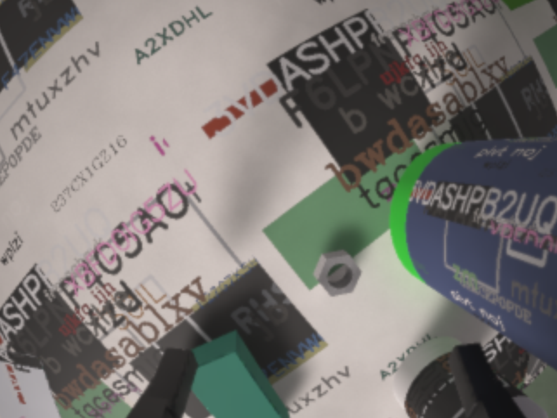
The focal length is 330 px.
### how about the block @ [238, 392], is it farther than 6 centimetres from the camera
yep

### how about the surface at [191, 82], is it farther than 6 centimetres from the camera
yep

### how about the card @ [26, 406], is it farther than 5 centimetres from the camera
yep

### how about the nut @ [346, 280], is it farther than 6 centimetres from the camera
yep

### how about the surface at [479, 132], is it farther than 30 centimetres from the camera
nope

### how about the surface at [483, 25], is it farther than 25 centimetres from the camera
nope

